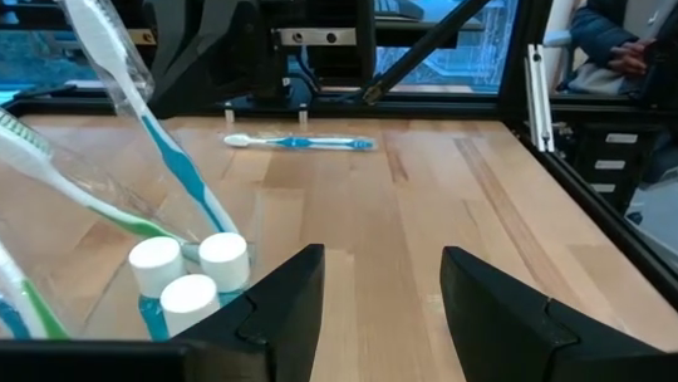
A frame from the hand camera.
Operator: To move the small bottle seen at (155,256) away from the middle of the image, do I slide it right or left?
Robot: Left.
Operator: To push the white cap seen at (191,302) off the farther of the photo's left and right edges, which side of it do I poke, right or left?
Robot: Left.
